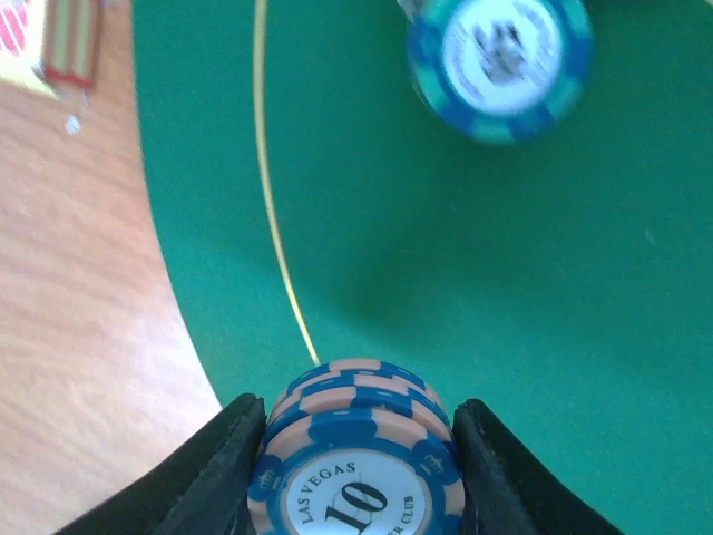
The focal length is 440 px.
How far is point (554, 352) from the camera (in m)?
0.135
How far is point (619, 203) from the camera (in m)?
0.124
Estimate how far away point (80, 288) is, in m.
0.140
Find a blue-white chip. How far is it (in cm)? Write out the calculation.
Location: (498, 66)
Edge pixels: (411, 71), (587, 71)
Size in pixels = 587 - 411 = 176 px
True size ≈ 4.1 cm
Depth = focal length * true size / size in pixels = 440 * 4.1 / 176 = 10.2 cm
